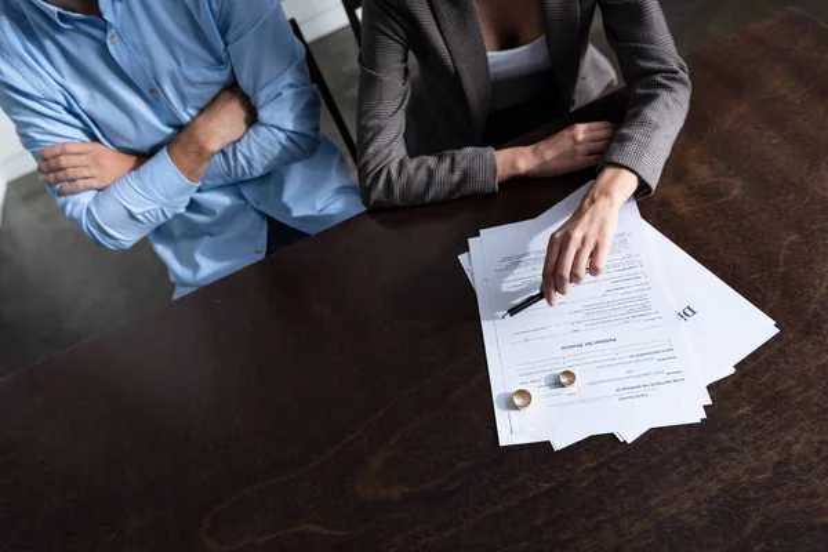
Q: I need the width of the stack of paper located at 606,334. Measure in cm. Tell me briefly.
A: Best guess: 35.0cm.
